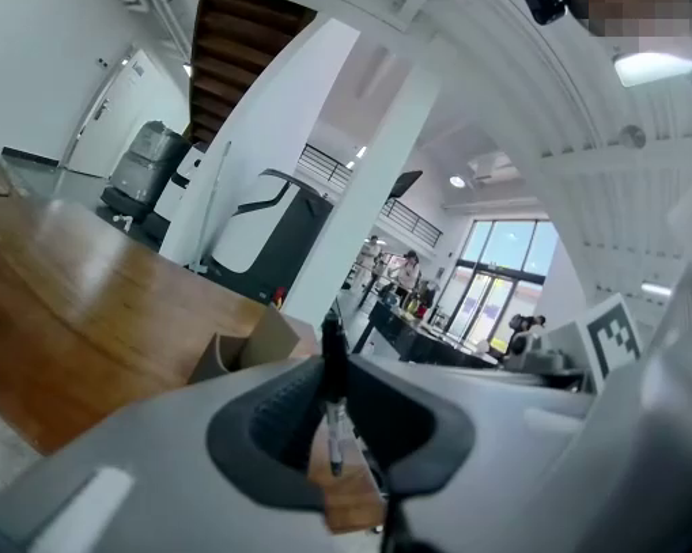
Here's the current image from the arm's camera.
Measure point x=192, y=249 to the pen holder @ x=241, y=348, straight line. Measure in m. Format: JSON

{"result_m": 1.34}

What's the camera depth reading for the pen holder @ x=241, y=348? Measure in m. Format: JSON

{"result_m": 0.27}

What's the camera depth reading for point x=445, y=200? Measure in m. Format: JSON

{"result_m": 6.16}

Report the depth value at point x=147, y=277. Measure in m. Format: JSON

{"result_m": 0.37}

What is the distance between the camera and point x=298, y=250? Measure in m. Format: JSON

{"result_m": 1.39}

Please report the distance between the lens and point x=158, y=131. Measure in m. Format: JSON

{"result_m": 1.29}

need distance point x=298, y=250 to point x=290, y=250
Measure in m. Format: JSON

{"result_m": 0.06}

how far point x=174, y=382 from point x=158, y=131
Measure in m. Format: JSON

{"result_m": 2.59}

